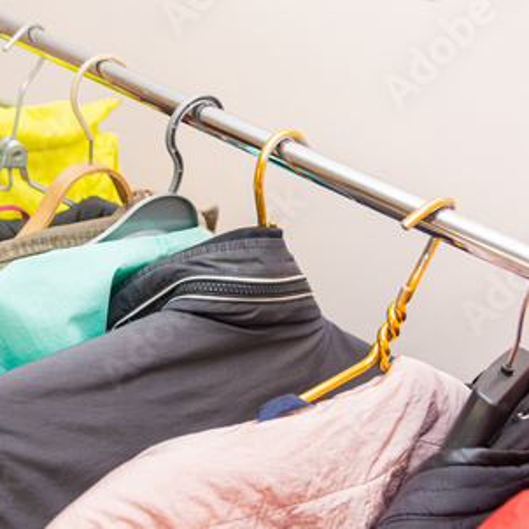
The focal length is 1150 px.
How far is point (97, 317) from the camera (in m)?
0.963
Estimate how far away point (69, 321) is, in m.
0.939
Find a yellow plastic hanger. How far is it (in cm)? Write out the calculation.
Location: (393, 309)
Opposite edges: (310, 402), (451, 198)
Size in the image = sqrt((451 - 310)**2 + (402 - 198)**2) = 248 px
Actual size ~ 19.9 cm
Depth = focal length * actual size / size in the image = 1150 * 19.9 / 248 = 92.3 cm
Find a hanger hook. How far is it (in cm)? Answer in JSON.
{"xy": [526, 305], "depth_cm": 83.1}
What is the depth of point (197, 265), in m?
0.943
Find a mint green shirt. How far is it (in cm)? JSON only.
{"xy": [21, 316], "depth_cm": 91.4}
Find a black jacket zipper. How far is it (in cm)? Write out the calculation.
Location: (221, 291)
Opposite edges: (112, 326), (307, 282)
Size in the image = sqrt((307 - 112)**2 + (326 - 282)**2) = 200 px
Actual size ~ 16.3 cm
Depth = focal length * actual size / size in the image = 1150 * 16.3 / 200 = 93.7 cm
